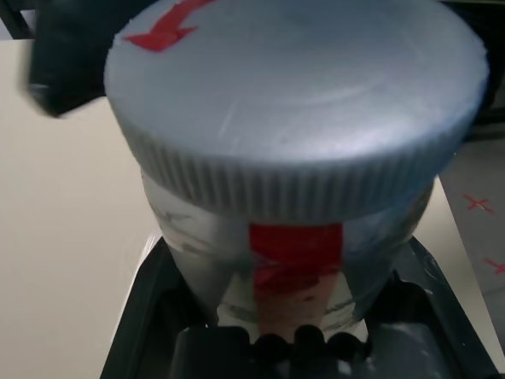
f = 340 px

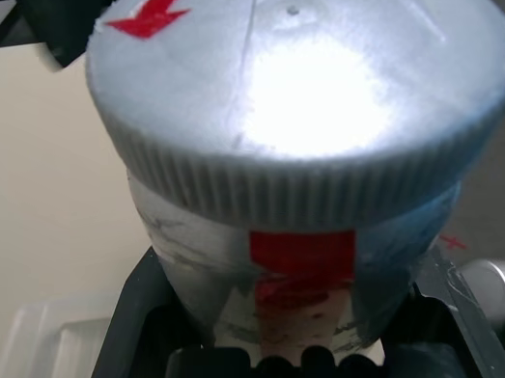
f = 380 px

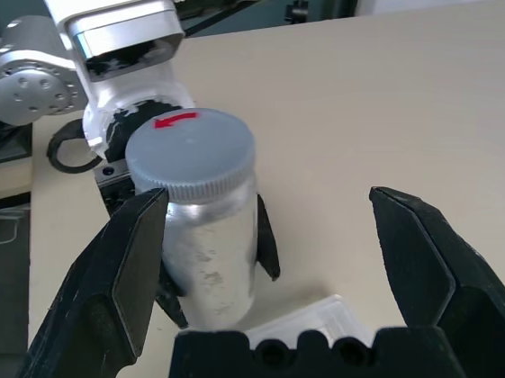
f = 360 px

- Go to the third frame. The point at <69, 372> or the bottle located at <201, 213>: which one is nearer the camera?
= point at <69, 372>
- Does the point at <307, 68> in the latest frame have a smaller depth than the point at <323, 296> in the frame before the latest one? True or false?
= False.
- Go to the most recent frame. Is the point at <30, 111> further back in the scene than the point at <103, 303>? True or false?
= True.
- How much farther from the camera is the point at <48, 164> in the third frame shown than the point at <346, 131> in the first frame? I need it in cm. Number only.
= 39.6
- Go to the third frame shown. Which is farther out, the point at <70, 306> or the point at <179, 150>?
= point at <179, 150>
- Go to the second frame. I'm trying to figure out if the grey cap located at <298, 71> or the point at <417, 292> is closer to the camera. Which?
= grey cap located at <298, 71>
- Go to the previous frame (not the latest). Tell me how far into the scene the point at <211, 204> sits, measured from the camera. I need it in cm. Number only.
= 5.1
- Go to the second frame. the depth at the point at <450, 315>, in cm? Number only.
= 7.6
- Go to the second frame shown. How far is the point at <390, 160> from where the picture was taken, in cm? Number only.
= 4.5
